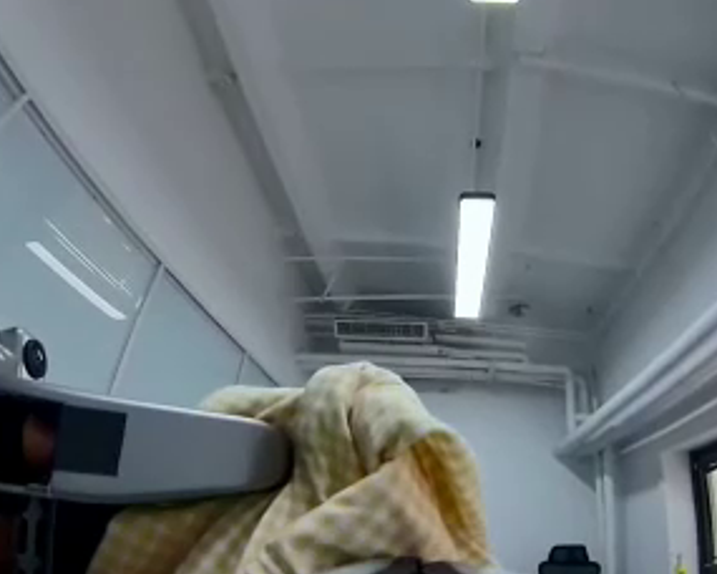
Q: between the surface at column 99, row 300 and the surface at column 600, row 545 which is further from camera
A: the surface at column 600, row 545
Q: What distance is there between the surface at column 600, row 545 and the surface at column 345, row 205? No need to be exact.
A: 4.0 meters
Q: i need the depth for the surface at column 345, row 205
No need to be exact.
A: 3.4 meters
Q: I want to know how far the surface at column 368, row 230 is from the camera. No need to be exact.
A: 3.6 meters
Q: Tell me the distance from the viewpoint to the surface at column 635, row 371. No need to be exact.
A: 2.7 meters
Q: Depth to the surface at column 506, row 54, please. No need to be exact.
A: 2.0 meters
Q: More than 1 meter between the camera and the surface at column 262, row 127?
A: yes
